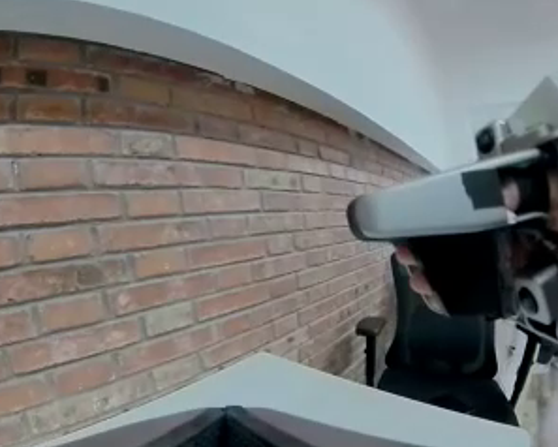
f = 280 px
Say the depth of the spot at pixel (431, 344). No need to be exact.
I'd say 1.12 m.
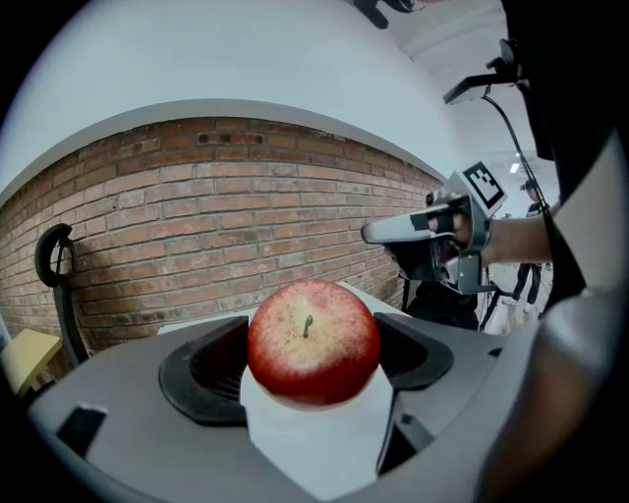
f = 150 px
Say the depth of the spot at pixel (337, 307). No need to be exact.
I'd say 0.07 m.
